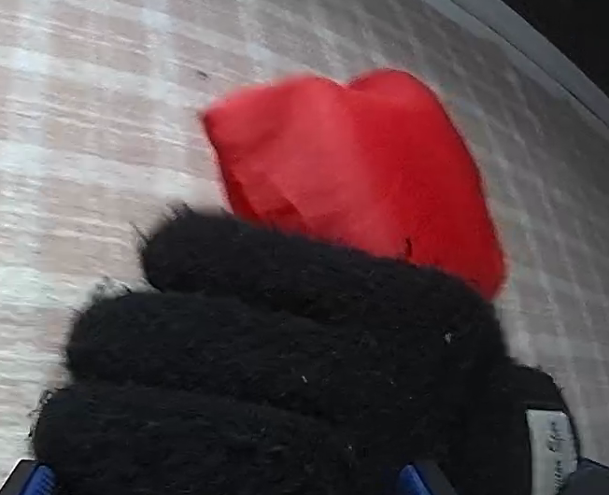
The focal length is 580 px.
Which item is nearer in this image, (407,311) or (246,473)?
(246,473)

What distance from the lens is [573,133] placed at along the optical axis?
60.5 cm

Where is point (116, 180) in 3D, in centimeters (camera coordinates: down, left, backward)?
(-2.1, 5.7, -16.9)

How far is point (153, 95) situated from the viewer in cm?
19.8

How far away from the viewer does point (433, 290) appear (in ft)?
0.53

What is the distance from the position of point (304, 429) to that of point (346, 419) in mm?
13

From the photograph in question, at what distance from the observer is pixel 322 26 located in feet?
1.03

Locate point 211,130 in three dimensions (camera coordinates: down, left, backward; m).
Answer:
(-0.034, 0.026, -0.161)

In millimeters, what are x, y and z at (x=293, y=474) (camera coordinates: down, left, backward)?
(49, 2, -119)

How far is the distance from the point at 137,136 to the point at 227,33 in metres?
0.09

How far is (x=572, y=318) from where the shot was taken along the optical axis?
36.1 cm

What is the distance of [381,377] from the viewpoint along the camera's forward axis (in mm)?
144

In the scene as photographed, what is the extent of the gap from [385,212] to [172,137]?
0.251 ft

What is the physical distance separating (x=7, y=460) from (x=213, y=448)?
4.8cm

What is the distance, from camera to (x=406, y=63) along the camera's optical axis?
0.37 meters

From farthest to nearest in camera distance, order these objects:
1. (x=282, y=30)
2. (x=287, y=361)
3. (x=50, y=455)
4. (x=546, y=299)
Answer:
1. (x=546, y=299)
2. (x=282, y=30)
3. (x=287, y=361)
4. (x=50, y=455)

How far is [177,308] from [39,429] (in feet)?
0.14

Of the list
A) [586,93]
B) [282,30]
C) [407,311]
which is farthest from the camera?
[586,93]

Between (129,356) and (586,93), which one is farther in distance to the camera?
(586,93)

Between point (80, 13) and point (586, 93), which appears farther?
point (586, 93)

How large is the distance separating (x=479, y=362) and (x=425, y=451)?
36mm

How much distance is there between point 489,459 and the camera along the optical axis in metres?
0.17

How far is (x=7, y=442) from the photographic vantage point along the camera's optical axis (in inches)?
4.42
